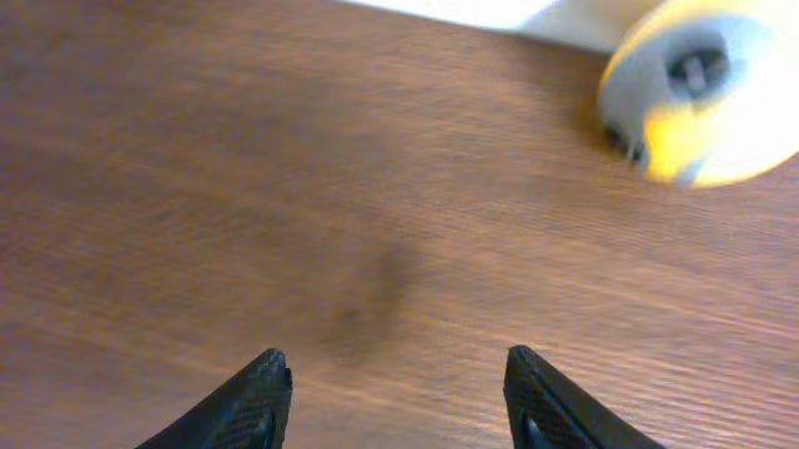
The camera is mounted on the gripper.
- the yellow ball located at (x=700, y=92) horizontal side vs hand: right
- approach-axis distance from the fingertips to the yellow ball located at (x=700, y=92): 2 in
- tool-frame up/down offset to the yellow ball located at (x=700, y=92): 2 in up
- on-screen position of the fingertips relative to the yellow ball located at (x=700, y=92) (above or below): below
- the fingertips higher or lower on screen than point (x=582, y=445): higher
